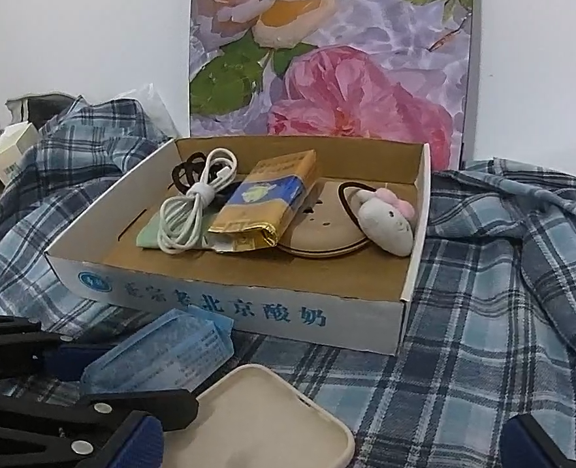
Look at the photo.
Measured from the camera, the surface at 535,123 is 13.2 in away.
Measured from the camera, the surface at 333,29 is 13.1 in away.
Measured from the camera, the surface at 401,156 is 12.4 in away.
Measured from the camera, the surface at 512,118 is 13.6 in away.
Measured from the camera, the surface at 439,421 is 6.0 in away.
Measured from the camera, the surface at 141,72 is 20.7 in away.
